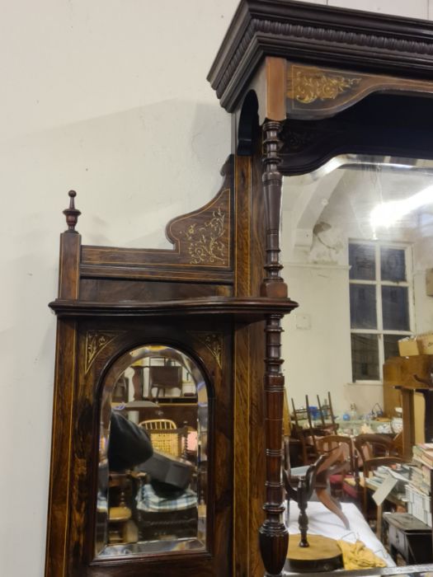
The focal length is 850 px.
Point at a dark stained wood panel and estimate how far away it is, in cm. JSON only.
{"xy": [146, 290], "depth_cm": 155.4}
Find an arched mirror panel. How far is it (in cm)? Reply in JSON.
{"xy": [152, 455], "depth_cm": 153.1}
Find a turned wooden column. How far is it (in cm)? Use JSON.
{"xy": [272, 365], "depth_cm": 137.5}
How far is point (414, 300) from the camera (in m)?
1.669
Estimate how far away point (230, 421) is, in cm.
155.5
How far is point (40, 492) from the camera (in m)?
1.528
